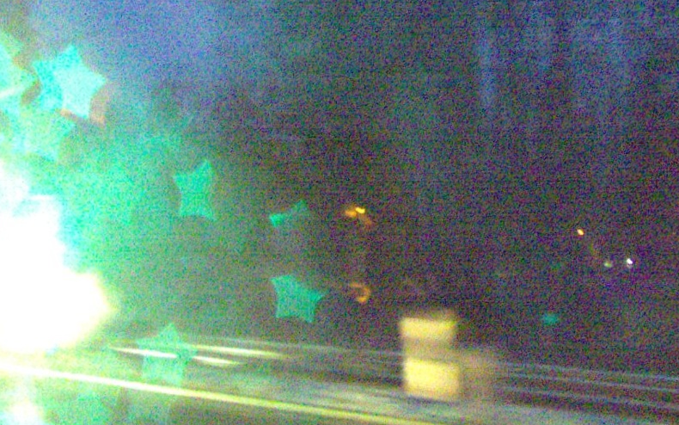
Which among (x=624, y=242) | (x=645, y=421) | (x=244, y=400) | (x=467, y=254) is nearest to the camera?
(x=645, y=421)

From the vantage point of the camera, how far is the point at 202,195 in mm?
28932

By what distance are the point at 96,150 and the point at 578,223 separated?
137 feet

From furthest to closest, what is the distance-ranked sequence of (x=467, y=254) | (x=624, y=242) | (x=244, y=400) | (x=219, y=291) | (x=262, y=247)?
(x=624, y=242) → (x=467, y=254) → (x=262, y=247) → (x=219, y=291) → (x=244, y=400)

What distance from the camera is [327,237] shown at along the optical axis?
33651 millimetres

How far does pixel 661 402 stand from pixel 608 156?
44686 millimetres

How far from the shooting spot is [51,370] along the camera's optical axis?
527 inches

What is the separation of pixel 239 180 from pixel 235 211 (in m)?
1.06

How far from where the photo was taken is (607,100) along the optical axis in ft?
179

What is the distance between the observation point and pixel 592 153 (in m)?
48.3

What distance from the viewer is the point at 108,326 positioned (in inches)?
1092

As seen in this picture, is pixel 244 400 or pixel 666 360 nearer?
pixel 244 400

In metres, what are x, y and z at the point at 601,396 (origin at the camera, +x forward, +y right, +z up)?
(11.83, 3.65, -2.49)

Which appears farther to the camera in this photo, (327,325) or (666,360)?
(327,325)

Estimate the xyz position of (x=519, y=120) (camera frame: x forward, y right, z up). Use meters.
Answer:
(49.29, 10.26, 5.00)

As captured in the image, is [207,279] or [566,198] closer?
[207,279]

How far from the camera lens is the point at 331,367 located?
593 inches

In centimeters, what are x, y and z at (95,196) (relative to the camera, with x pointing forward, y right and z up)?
(7125, -2021, 121)

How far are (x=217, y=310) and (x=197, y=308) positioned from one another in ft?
2.68

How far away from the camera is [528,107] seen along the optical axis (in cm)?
4006

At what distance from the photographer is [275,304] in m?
29.0

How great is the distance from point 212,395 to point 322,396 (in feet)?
5.05

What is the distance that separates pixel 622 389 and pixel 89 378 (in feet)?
24.7
